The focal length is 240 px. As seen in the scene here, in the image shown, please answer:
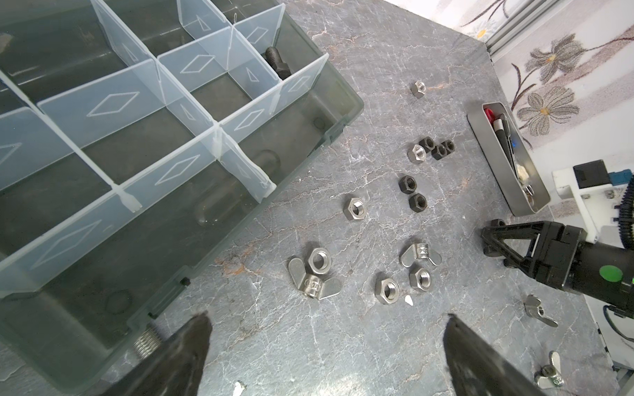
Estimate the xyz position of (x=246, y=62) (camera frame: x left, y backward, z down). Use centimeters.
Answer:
(6.7, -22.5, -12.2)

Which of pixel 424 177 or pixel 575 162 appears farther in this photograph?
pixel 575 162

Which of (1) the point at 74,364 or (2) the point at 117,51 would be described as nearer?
(1) the point at 74,364

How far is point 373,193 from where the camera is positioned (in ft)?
0.963

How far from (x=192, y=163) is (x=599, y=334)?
0.704 meters

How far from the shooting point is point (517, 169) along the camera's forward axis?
414 millimetres

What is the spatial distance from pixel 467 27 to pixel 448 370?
688mm

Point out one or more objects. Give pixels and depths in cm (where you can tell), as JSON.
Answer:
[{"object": "narrow metal tool tray", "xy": [506, 175], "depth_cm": 39.6}, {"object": "black screw", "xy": [277, 63]}]

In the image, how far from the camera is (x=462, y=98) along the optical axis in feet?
1.459

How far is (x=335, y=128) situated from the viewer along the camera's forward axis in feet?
0.772

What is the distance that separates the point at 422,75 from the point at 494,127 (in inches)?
6.65

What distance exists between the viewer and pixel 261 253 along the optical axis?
22.3cm

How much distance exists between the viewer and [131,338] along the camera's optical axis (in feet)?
0.458

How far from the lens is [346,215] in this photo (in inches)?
10.47

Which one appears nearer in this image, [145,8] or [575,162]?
[145,8]

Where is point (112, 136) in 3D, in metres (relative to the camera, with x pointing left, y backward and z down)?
(0.168, -0.199, -0.047)

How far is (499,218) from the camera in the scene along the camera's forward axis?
38.4cm

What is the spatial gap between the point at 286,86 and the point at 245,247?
0.147 m
